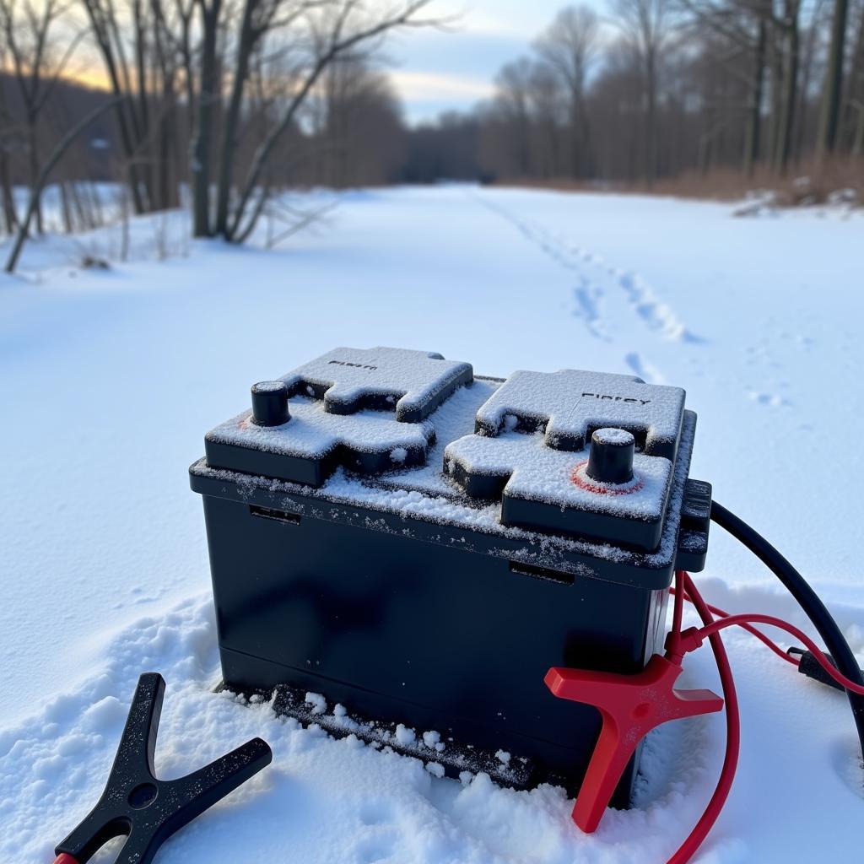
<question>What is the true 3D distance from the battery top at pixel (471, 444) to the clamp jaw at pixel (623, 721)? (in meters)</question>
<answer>Just about 0.163 m.</answer>
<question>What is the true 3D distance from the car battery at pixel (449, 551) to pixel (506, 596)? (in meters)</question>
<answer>Just about 0.038 m.</answer>
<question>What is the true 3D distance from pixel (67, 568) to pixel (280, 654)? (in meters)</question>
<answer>Just about 0.265 m.</answer>
